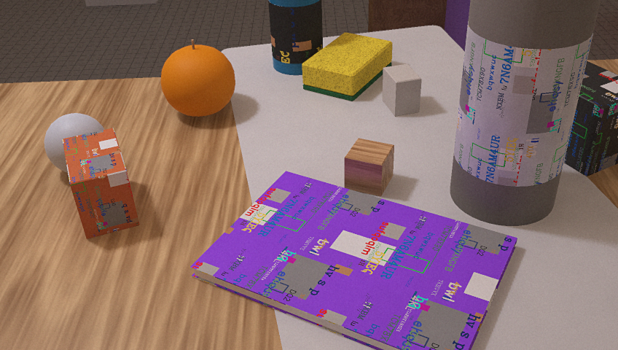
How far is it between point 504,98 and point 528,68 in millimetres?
29

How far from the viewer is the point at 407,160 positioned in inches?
24.04

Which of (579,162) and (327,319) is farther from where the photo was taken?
(579,162)

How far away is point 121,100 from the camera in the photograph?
0.73 m

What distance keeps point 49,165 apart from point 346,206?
30.1cm

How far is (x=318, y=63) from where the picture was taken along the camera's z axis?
2.356 feet

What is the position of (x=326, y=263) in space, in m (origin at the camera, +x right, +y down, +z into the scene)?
(0.013, 0.066, 0.483)

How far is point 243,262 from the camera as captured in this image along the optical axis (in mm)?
487

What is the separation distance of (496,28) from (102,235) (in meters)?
0.35

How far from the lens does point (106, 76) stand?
9.262ft

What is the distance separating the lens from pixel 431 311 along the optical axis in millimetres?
440

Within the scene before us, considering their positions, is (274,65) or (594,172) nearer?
(594,172)

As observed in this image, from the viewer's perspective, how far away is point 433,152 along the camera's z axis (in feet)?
2.04

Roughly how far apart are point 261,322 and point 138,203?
0.19 metres

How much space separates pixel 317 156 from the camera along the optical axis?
2.042 feet

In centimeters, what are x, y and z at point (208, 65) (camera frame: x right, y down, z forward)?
(-10.2, -11.1, 65.3)

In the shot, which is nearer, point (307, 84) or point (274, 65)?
point (307, 84)
